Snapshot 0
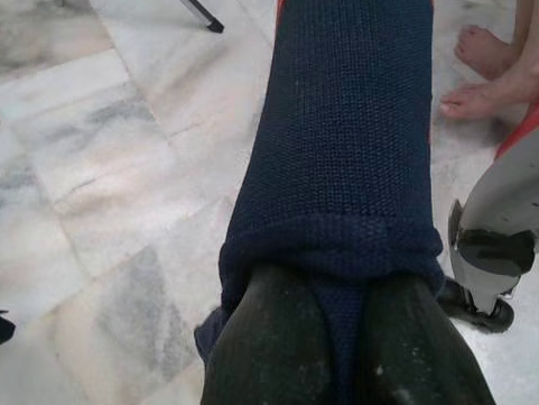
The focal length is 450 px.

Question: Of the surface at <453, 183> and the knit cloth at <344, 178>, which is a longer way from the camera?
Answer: The surface at <453, 183>

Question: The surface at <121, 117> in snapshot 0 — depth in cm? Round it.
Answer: 99 cm

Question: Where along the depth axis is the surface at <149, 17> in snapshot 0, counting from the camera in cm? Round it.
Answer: 110 cm

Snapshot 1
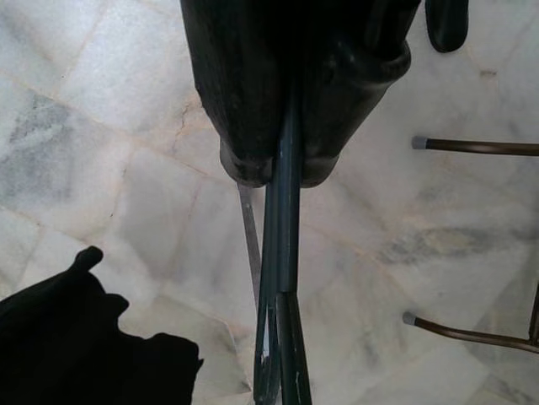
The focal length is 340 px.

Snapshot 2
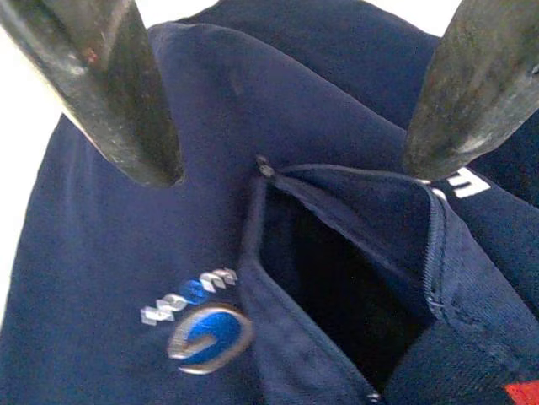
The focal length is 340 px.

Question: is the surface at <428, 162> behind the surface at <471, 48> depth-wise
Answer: Yep

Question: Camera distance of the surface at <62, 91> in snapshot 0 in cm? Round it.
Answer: 103 cm

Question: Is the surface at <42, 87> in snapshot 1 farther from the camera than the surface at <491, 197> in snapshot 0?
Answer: Yep

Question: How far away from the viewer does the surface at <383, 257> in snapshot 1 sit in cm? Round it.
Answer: 71 cm

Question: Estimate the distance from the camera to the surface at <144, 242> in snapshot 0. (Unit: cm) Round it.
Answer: 87 cm

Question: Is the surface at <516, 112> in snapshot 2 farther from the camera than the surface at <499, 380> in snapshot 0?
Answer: Nope

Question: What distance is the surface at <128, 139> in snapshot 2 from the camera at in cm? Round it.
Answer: 7 cm

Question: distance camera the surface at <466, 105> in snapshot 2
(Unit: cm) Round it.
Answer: 7 cm

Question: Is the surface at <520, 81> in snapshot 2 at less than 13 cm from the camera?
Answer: Yep

